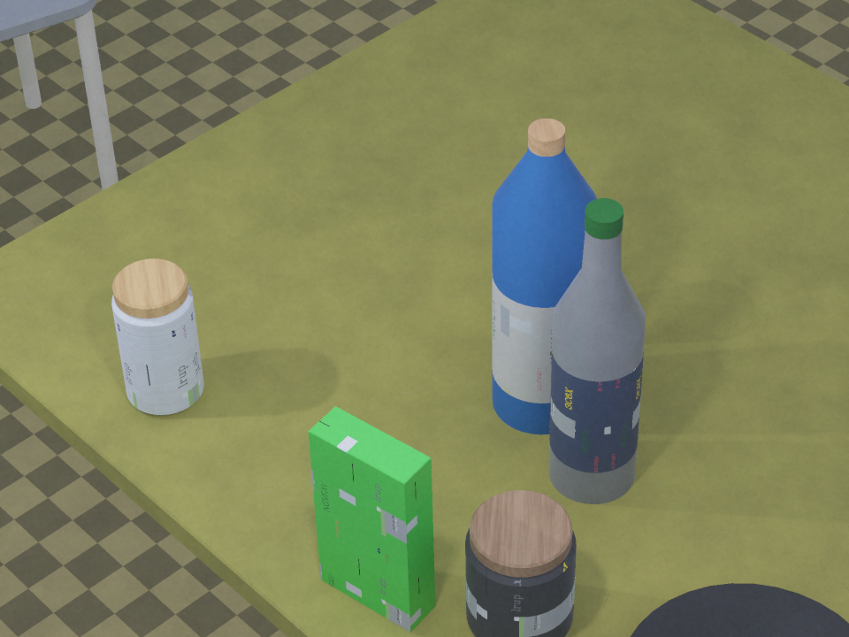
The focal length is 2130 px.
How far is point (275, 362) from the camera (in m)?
1.98
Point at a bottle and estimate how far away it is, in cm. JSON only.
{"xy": [533, 272], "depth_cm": 177.1}
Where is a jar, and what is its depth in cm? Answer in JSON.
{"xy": [520, 567], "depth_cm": 164.9}
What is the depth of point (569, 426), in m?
1.79
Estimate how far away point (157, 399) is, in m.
1.91
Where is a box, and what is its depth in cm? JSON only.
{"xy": [373, 518], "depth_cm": 167.7}
